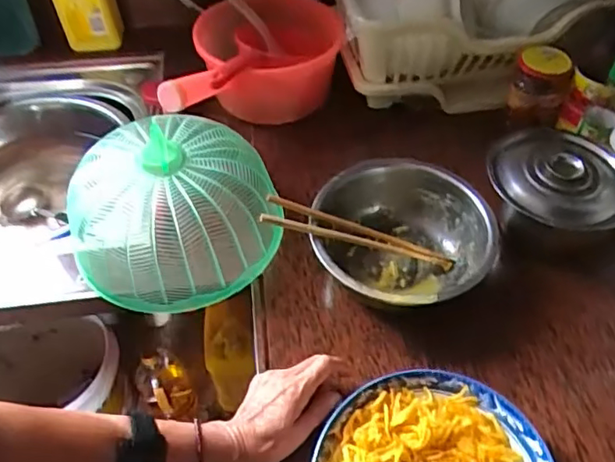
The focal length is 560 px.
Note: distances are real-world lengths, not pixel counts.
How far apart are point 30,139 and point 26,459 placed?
28.08 inches

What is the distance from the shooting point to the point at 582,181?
2.012 ft

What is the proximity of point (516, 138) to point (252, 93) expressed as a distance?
0.380 m

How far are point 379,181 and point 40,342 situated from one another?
3.359ft

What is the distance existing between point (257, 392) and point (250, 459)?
0.059 metres

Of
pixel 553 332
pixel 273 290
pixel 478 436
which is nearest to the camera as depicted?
pixel 478 436

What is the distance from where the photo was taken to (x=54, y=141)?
0.977 metres

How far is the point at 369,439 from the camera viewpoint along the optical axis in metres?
0.498

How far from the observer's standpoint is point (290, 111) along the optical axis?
86.3 centimetres

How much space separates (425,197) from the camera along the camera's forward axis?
0.692 metres

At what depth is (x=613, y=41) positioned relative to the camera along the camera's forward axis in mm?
662

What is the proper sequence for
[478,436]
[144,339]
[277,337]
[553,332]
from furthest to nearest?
[144,339] > [277,337] > [553,332] > [478,436]

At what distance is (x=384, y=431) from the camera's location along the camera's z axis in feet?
1.662

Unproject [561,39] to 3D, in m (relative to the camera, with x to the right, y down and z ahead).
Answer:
(0.358, -0.270, 0.766)

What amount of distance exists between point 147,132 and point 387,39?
1.066 ft

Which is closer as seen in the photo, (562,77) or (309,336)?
(309,336)

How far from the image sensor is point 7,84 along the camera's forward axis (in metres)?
0.963

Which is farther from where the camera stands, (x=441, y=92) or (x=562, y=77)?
(x=441, y=92)

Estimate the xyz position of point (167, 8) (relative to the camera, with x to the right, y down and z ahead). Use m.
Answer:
(-0.245, -0.390, 1.001)

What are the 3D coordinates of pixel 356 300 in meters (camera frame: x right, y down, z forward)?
(0.055, 0.078, 0.623)

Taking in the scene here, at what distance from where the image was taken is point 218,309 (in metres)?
1.125

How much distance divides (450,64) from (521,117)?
13.2 cm

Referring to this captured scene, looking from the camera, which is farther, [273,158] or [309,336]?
[273,158]
